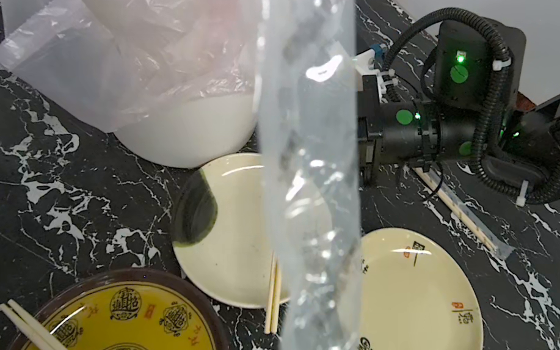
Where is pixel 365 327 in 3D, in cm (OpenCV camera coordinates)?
(8.0, 12.9, 37.8)

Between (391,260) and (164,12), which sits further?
(391,260)

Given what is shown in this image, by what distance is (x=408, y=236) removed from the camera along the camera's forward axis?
1.387 ft

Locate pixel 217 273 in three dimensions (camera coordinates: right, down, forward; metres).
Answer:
(-0.051, 0.079, 0.377)

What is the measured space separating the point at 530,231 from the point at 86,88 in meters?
0.501

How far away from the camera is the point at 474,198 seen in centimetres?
49.6

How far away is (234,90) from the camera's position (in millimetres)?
309

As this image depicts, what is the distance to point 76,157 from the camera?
1.378 ft

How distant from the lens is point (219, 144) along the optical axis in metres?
0.413

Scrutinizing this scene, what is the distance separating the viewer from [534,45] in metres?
0.617

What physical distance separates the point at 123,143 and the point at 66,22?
0.180 meters

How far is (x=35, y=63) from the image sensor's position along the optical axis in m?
0.261

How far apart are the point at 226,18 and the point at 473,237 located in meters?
0.368

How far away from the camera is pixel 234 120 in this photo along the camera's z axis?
0.394 meters

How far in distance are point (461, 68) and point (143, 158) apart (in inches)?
12.26

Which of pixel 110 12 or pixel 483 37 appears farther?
pixel 483 37

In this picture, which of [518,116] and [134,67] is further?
[518,116]

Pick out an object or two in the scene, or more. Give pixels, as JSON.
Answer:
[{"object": "emptied packaging", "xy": [308, 140]}]
